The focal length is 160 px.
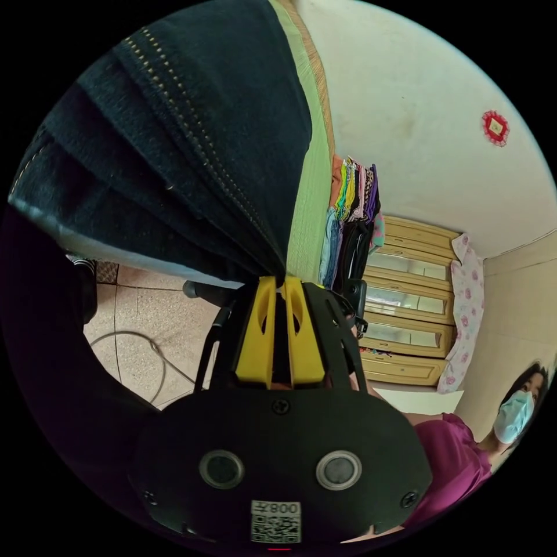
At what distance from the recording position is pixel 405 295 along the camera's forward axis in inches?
69.15

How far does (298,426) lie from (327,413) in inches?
0.43

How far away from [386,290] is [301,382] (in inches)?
88.18

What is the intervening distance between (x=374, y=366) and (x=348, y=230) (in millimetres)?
1793

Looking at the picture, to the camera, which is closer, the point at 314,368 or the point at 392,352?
the point at 314,368

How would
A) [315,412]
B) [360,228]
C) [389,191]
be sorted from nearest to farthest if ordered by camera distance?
1. [315,412]
2. [360,228]
3. [389,191]

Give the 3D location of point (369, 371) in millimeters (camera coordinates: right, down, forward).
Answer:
(1163, 1134, 1787)

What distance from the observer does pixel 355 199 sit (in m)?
1.010

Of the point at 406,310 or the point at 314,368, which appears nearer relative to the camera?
the point at 314,368

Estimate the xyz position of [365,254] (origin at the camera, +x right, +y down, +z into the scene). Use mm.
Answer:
(524, -186, 927)

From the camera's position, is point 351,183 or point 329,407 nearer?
point 329,407

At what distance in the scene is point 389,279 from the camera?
1843 mm

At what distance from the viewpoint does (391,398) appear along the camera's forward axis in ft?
4.922

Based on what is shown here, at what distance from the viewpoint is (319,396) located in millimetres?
50

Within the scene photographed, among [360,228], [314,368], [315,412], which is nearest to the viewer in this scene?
[315,412]

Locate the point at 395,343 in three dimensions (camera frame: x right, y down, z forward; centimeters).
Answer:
(144.6, 73.4, 169.1)

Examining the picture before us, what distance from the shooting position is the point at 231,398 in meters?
0.050

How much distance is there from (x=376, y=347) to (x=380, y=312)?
443 millimetres

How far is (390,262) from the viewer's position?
1.857 metres

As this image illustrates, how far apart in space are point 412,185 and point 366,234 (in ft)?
3.886

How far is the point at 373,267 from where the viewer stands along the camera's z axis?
1.930 m

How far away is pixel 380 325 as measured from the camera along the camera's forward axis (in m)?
1.832

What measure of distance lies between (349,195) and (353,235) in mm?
346
